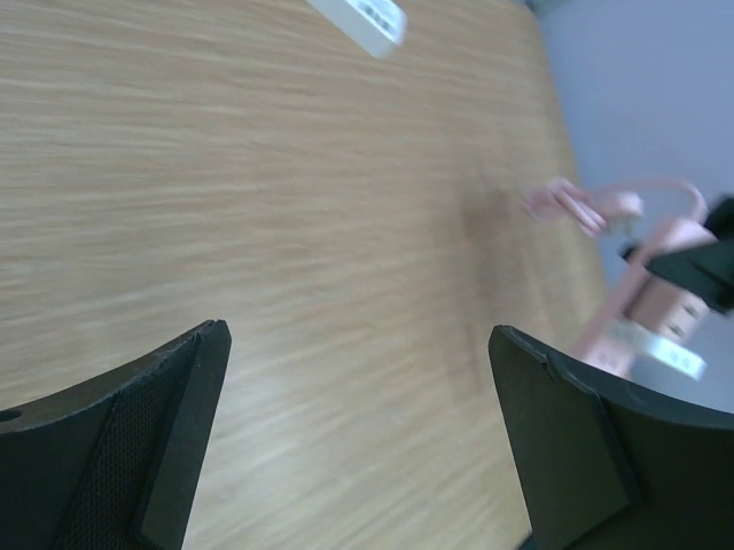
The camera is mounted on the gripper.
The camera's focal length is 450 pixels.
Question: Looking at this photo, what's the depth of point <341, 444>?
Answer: About 369 mm

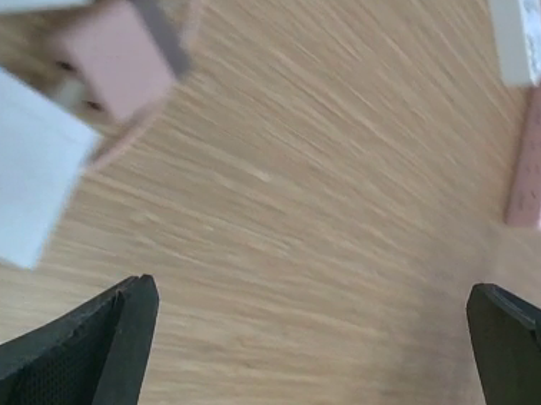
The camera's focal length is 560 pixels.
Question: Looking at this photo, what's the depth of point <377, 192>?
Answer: About 410 mm

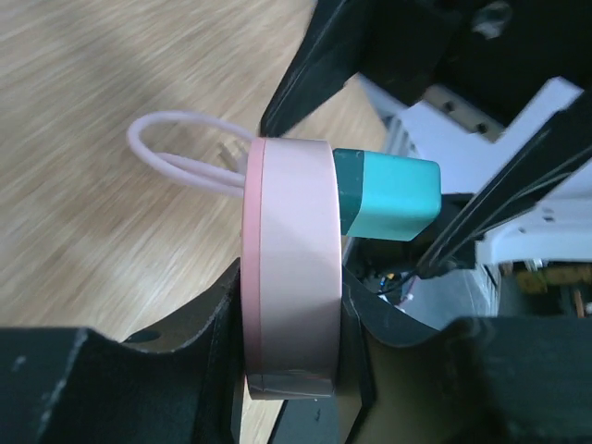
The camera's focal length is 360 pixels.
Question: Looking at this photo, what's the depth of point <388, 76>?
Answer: About 194 mm

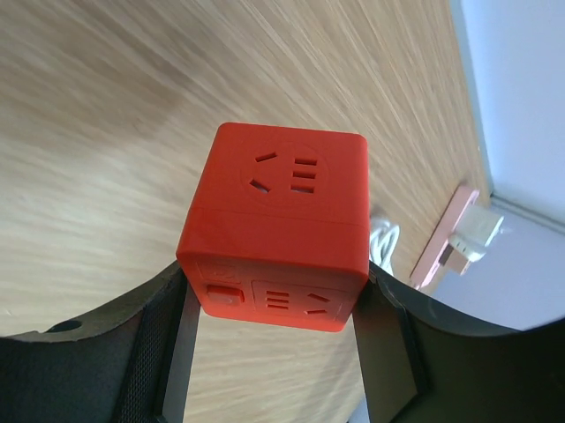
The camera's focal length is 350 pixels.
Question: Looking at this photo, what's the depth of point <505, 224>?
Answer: About 867 mm

